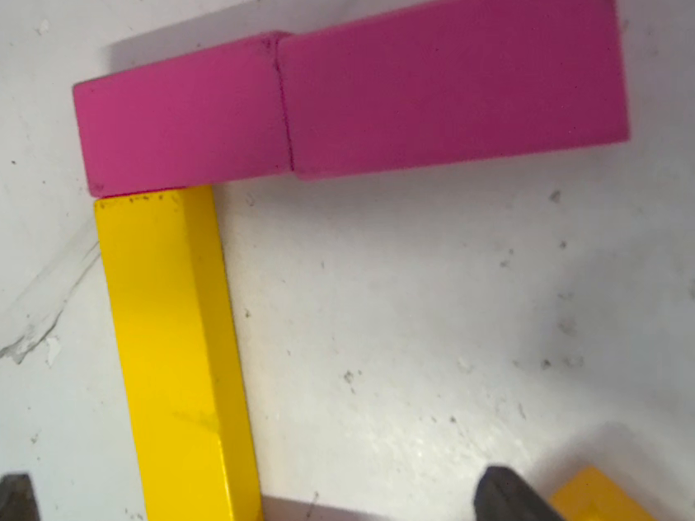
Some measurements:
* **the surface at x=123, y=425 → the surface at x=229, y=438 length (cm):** 5
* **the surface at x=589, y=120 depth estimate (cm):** 10
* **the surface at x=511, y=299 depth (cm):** 13
